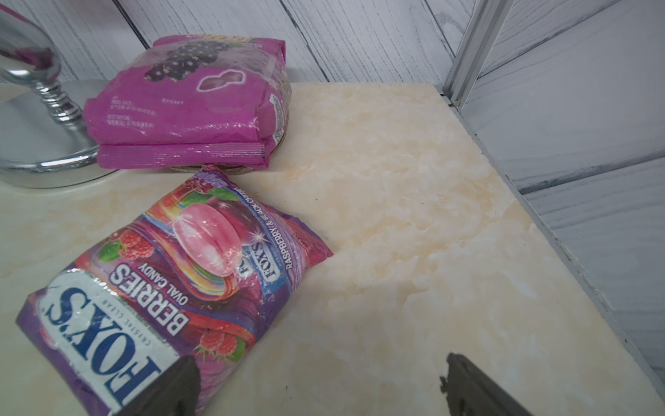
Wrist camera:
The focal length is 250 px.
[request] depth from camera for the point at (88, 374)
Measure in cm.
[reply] 10.9
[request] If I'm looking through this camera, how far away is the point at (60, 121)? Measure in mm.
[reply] 205
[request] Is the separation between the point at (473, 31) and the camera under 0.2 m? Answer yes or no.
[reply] No
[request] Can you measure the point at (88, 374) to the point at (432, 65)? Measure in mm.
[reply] 459
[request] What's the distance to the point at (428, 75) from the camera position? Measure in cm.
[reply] 38.0
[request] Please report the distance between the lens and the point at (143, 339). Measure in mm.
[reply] 117
